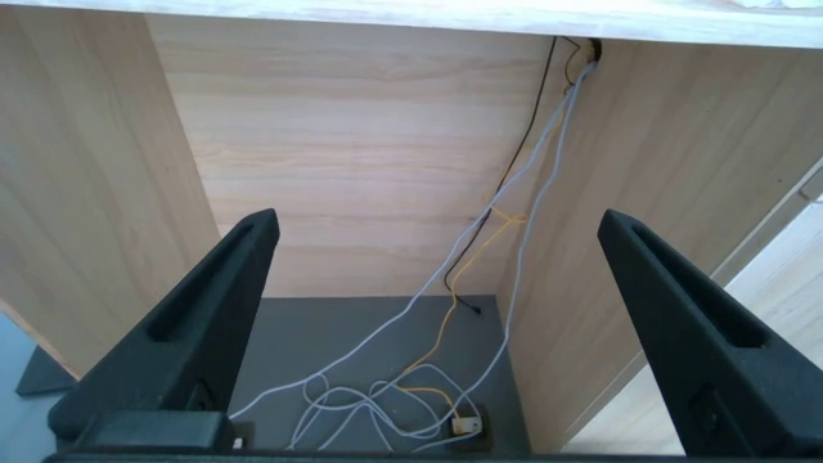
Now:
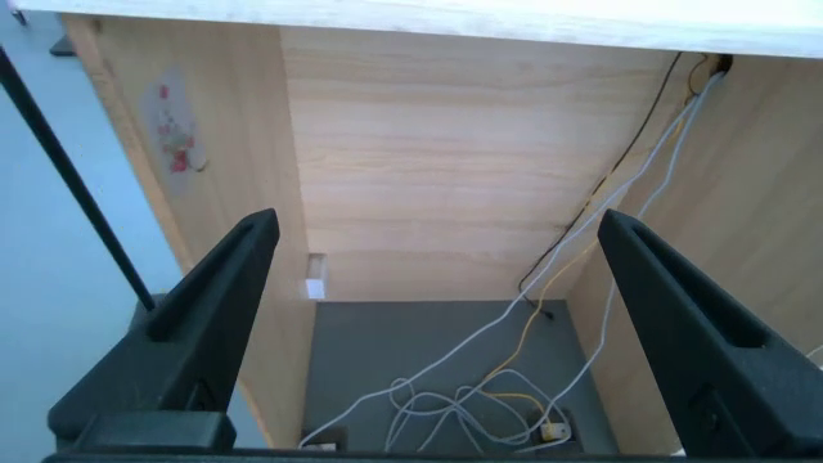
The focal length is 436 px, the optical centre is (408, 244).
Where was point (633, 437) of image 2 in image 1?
[539, 431]
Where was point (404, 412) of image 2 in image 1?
[315, 406]
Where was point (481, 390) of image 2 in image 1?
[396, 385]
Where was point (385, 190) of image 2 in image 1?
[287, 184]
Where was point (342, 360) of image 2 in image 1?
[260, 354]
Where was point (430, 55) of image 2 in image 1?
[303, 48]
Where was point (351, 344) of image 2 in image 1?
[271, 337]
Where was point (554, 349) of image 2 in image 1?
[477, 344]
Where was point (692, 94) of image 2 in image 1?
[569, 84]
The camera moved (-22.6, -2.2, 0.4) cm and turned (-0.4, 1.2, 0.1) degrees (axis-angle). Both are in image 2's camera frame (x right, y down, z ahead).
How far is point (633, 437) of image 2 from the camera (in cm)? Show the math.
Match in image 1: (539, 431)
Lens distortion: small
Without the rotation = (539, 431) rotated by (0.4, -1.2, -0.1) degrees = (529, 426)
Shift in x = 529 - 633 = -104 px
Pixels from centre = 529 - 408 = 121 px
Depth = (focal length · move right - pixels from centre · move ahead) / shift = (436 · (-22.6) - 121 · 0.4) / (-104) = (-9853.6 - 48.4) / (-104) = -9902 / (-104) = 95.2 cm
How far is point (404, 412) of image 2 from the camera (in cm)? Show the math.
Match in image 1: (315, 406)
Lens distortion: small
Without the rotation = (315, 406) rotated by (0.4, -1.2, -0.1) degrees = (306, 403)
Shift in x = 306 - 404 = -98 px
Pixels from centre = 306 - 408 = -102 px
Depth = (focal length · move right - pixels from centre · move ahead) / shift = (436 · (-22.6) - (-102) · 0.4) / (-98) = (-9853.6 - (-40.8)) / (-98) = -9812.8 / (-98) = 100.1 cm
